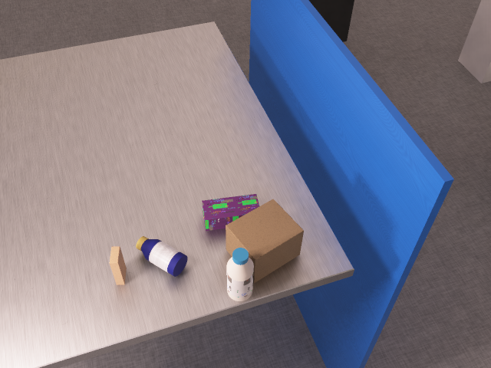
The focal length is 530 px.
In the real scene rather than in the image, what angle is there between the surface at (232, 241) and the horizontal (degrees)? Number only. 90
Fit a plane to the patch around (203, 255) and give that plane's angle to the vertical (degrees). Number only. 90
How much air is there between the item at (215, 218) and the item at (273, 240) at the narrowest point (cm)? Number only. 1.3
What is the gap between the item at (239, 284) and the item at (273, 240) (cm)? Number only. 0.6
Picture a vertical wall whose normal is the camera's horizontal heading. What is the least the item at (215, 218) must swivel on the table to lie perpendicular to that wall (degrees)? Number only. 79
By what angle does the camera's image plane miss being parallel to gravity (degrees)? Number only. 49
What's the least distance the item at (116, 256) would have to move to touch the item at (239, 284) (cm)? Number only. 21.0
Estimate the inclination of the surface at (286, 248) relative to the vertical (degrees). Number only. 0
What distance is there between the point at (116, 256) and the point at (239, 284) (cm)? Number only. 24.6
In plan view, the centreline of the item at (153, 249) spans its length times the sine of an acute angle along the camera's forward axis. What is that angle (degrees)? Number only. 33
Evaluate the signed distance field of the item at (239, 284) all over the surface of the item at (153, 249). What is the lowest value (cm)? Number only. 9.9
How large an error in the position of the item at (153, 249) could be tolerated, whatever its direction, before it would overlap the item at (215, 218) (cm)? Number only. 8.9
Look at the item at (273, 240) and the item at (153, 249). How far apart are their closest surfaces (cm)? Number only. 8.7
